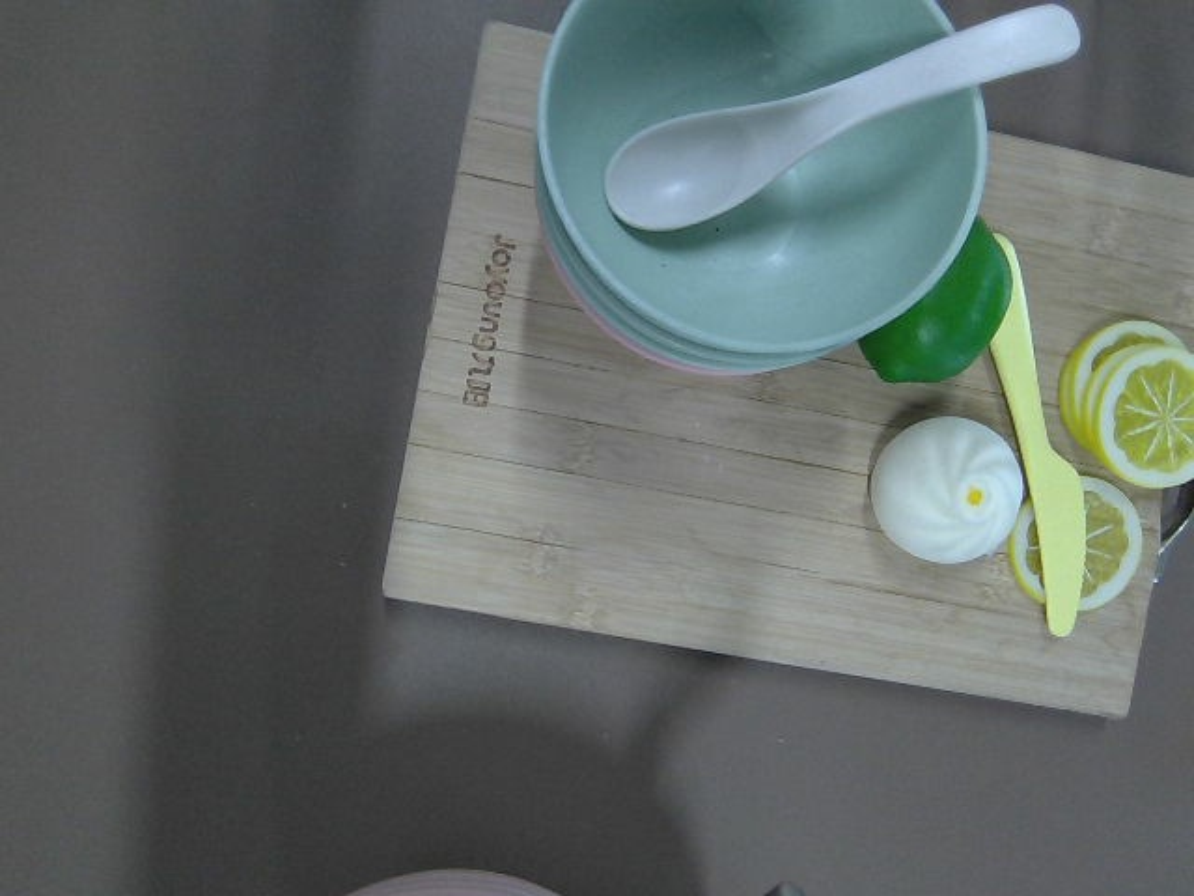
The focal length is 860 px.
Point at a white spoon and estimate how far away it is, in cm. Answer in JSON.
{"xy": [685, 168], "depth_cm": 28.9}
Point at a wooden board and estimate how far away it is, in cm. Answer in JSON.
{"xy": [610, 493], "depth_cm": 35.8}
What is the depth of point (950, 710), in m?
0.388
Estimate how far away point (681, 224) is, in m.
0.289
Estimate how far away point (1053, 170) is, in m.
0.373
